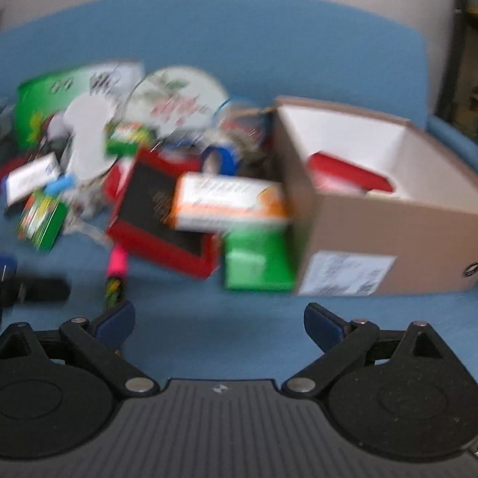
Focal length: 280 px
Question: Estimate the green packet near 256,254's real width, not how big it looks in the image. Report lengths in cm. No need to be exact. Don't use digits.
Answer: Six centimetres.

